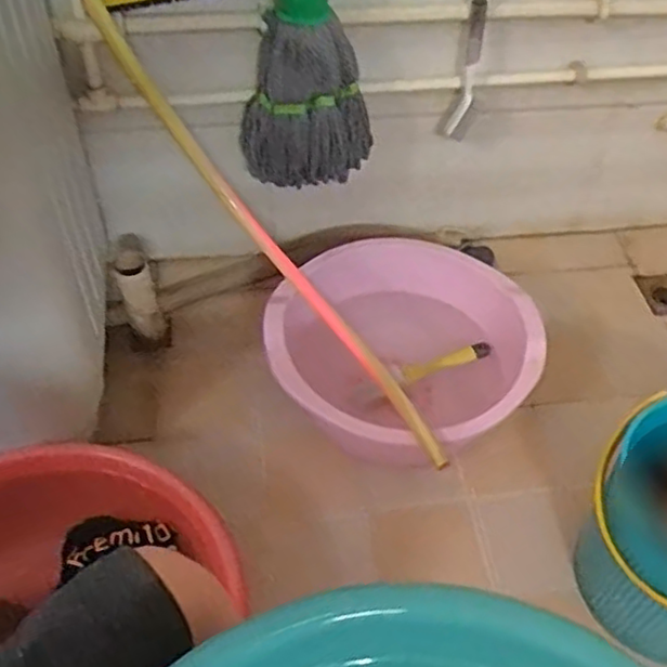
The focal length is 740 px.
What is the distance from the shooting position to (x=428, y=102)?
1166 mm

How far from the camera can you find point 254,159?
1.101 meters

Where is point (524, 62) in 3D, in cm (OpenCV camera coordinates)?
(29.6, -42.0, 113.3)

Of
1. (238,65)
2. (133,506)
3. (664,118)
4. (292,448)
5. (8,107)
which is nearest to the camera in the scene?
(8,107)

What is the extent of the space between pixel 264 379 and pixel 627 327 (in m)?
0.733

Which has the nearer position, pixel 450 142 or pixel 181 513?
pixel 181 513

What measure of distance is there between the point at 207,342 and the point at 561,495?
2.055 feet

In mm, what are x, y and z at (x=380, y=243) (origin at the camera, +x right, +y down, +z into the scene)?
(74, -142, 1165)

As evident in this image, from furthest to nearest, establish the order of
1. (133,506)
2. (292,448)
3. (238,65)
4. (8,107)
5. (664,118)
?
(664,118)
(292,448)
(238,65)
(133,506)
(8,107)

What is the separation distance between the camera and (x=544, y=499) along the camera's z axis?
3.784ft

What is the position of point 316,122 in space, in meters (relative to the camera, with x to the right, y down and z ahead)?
(-0.023, -0.296, 1.039)

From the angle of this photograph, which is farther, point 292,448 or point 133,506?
point 292,448

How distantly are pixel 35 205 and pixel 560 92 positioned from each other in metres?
0.837

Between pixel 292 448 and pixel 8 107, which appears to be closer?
pixel 8 107

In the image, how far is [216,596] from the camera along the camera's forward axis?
0.562 metres

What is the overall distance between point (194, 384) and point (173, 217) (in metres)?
0.272

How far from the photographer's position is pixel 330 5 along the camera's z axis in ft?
3.250

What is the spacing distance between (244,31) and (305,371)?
50.0 cm

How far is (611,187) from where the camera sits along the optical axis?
1412 mm

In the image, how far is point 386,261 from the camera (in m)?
1.168

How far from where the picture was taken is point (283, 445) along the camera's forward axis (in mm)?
1163

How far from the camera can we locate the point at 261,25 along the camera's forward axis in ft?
3.279

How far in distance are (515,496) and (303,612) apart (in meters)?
0.750
